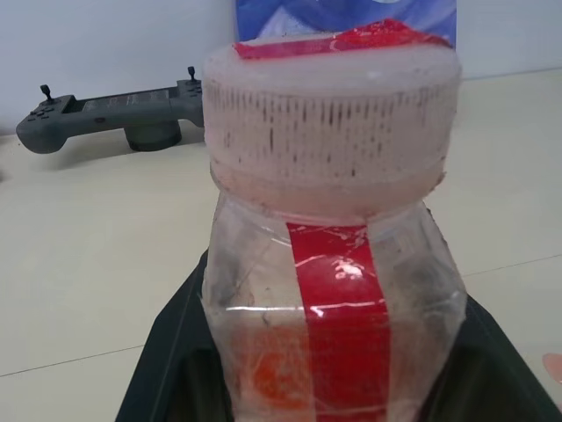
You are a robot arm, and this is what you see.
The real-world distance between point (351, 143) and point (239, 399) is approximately 5.3 centimetres.
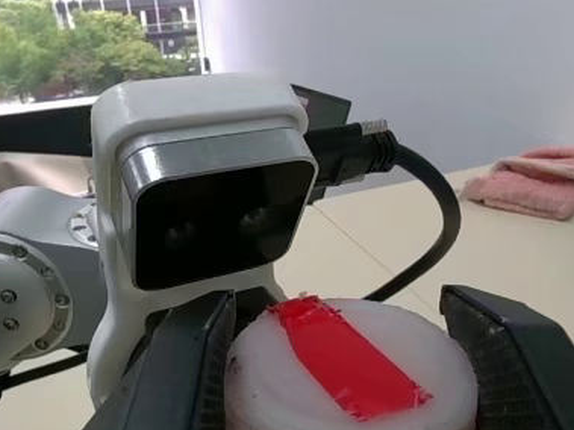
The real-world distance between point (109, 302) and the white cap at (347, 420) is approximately 10.1 centimetres.
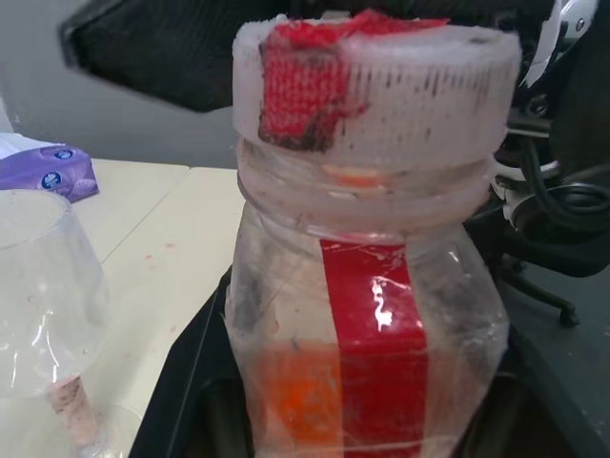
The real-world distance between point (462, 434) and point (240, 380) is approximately 3.8 centimetres.
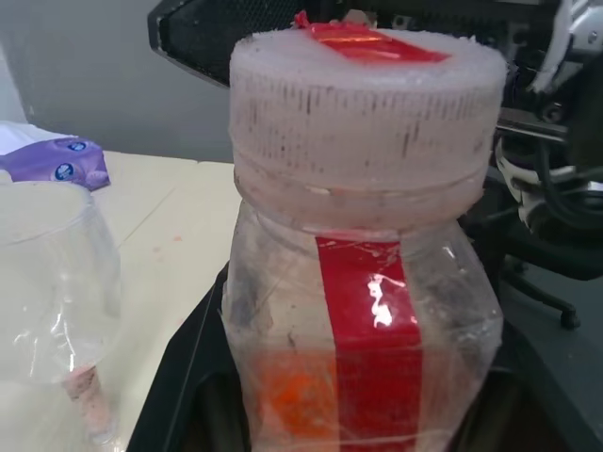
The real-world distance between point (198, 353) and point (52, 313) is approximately 14.4 centimetres.
